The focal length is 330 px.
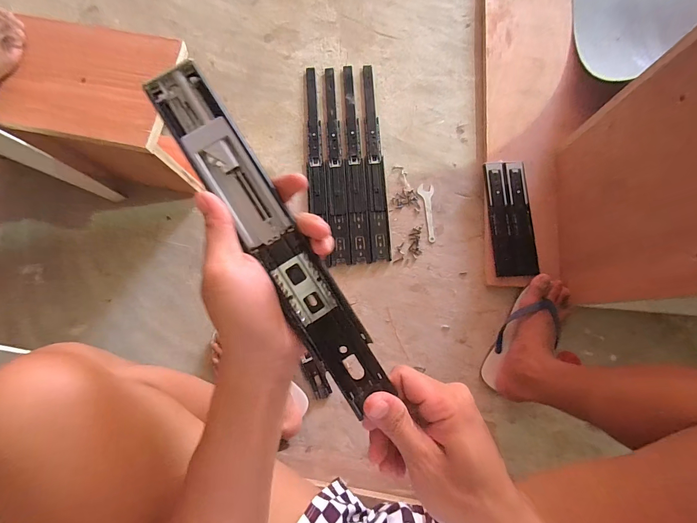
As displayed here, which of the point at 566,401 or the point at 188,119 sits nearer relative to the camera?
the point at 188,119

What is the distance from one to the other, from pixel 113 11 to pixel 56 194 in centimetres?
54.3

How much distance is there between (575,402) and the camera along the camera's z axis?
0.46 m

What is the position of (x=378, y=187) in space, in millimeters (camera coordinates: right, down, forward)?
(68, -172, 769)

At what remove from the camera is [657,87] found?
1.687 ft

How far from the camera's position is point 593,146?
640 mm

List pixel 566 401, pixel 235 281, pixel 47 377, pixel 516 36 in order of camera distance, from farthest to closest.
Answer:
pixel 516 36 → pixel 566 401 → pixel 47 377 → pixel 235 281

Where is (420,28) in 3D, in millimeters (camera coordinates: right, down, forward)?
(187, -609, 868)

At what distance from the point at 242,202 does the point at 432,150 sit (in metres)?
0.65

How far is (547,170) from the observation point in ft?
2.40

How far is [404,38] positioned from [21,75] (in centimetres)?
79.6

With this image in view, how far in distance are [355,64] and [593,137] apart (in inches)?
22.16

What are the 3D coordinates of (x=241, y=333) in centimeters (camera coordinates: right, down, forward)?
(-7.2, 4.9, 22.5)

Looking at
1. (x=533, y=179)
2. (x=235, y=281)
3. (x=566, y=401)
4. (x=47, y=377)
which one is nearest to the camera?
(x=235, y=281)

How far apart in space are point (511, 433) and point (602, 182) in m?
0.51

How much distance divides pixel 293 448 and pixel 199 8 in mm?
1097

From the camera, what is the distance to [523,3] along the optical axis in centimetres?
84.7

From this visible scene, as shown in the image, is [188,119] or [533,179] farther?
[533,179]

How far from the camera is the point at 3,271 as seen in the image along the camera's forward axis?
29.75 inches

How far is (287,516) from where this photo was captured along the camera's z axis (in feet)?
1.18

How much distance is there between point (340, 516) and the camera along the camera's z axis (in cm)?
39.3

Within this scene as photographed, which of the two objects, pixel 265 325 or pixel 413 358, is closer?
pixel 265 325

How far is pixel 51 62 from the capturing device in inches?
21.92
